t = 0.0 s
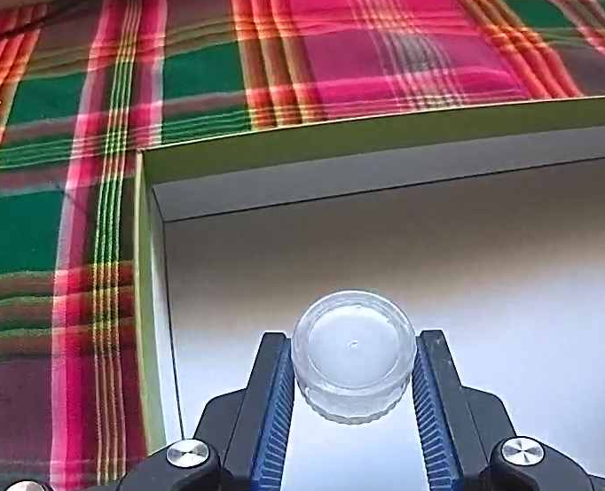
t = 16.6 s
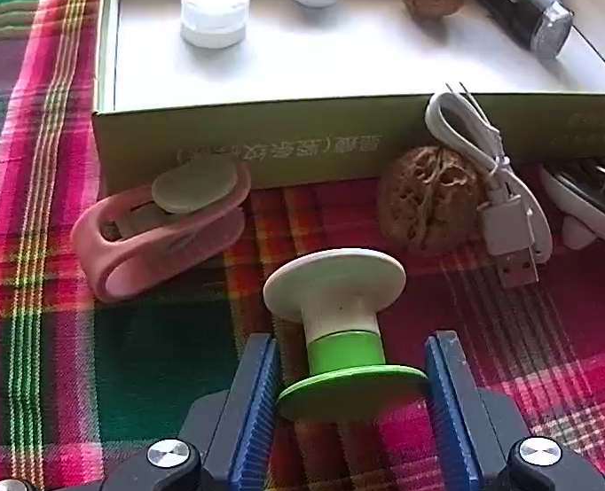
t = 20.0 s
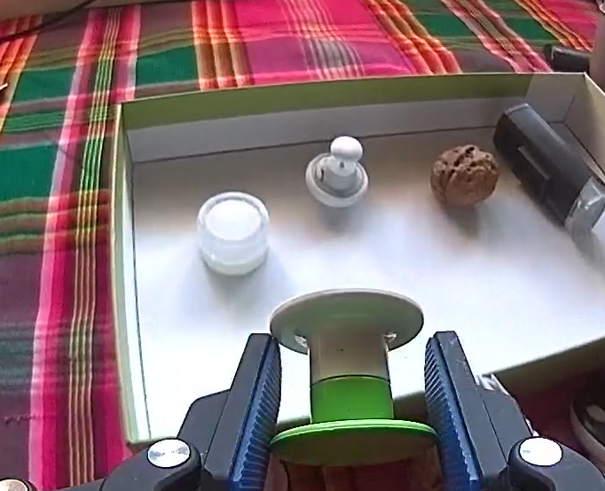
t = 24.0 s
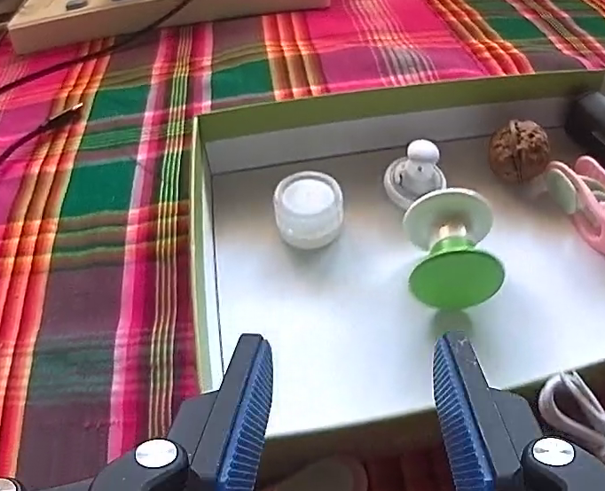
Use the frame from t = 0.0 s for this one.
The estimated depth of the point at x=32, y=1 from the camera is 27.6 centimeters.
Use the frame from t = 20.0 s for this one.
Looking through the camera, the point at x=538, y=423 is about 17.1 centimeters away.
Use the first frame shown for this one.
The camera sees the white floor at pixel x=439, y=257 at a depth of 17.4 centimeters.
